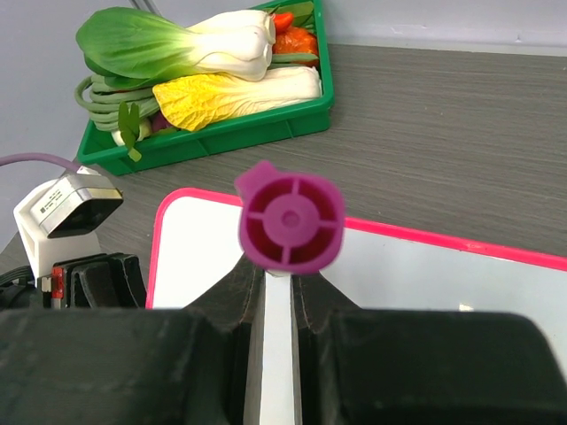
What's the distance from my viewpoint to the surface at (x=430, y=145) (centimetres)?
Its depth is about 40.2 centimetres.

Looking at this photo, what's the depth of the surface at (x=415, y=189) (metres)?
The surface at (x=415, y=189) sits about 0.381 metres away.

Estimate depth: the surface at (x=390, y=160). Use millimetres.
I'd say 409 millimetres.

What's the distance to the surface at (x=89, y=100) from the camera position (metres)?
The surface at (x=89, y=100) sits about 0.602 metres away.

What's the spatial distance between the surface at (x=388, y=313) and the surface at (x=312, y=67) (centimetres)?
It's about 46.4 centimetres.

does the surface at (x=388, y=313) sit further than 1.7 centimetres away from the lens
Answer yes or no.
Yes.

